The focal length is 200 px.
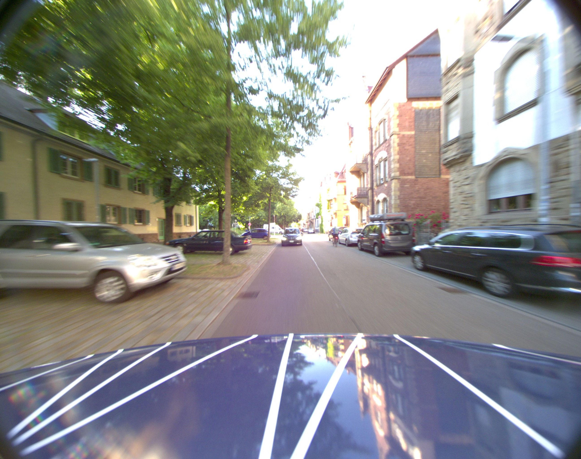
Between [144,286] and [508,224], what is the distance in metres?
11.7

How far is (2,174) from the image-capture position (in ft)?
31.1

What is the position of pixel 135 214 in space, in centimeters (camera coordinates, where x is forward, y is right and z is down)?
(1754, -1345, -150)

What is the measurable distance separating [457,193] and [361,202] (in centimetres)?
1131

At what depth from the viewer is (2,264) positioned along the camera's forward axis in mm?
3844

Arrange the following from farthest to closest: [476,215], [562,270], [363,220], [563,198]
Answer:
[363,220]
[476,215]
[563,198]
[562,270]

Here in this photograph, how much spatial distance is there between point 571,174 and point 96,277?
40.2 ft

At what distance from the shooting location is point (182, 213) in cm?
2503

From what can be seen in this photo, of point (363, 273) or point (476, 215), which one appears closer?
point (363, 273)

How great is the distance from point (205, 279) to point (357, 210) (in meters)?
21.4

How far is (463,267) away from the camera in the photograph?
16.8 feet

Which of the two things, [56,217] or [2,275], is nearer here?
[2,275]

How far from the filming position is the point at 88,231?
182 inches

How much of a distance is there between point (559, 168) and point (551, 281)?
17.5 feet

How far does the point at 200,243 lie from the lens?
1133 cm

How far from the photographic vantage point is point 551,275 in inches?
138

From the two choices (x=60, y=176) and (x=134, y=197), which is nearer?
(x=60, y=176)

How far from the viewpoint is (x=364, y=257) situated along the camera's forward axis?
11315 mm

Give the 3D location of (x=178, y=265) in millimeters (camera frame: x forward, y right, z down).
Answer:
(5049, -2795, 827)

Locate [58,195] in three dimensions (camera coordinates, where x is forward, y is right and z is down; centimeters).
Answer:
(1173, -1342, -205)

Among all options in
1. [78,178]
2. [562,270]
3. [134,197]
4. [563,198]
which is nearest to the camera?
[562,270]

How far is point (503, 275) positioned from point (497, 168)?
645cm

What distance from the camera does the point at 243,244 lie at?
11.4 metres
